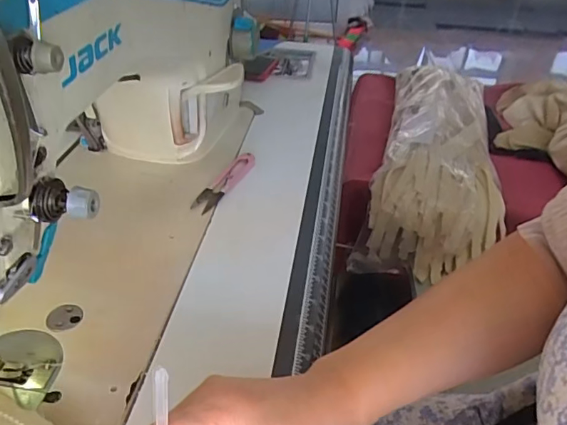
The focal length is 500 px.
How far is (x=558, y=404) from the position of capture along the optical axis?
21.7cm

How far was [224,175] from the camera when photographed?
0.503 meters

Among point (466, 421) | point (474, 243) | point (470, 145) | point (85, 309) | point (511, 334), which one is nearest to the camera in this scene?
point (511, 334)

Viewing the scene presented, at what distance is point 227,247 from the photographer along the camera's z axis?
1.373 feet

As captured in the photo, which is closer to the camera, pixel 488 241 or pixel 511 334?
pixel 511 334

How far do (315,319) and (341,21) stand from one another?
2.366 m

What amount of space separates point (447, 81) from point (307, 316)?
32.58 inches

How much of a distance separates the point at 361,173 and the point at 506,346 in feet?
2.283

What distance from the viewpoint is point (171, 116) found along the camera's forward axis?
48.5 cm

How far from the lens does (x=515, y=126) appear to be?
104.3 centimetres

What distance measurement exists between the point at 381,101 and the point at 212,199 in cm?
71.1

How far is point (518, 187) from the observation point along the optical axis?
0.836 metres

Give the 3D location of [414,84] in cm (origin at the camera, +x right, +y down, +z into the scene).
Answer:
(27.8, -27.1, 105.0)

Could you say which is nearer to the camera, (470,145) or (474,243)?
(474,243)

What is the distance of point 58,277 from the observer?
1.279 feet

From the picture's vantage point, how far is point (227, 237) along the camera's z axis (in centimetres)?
42.9

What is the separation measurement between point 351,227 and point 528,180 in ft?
1.030

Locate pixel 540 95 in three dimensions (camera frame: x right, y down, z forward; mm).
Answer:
(547, -249, 1058)

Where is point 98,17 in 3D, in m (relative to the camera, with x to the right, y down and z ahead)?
(-0.116, -0.123, 0.313)

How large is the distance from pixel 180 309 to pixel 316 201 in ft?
0.580

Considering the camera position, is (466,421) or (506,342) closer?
(506,342)

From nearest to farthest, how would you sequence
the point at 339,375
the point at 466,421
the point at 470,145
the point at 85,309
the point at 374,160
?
the point at 339,375
the point at 85,309
the point at 466,421
the point at 470,145
the point at 374,160

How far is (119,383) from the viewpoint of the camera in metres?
0.321
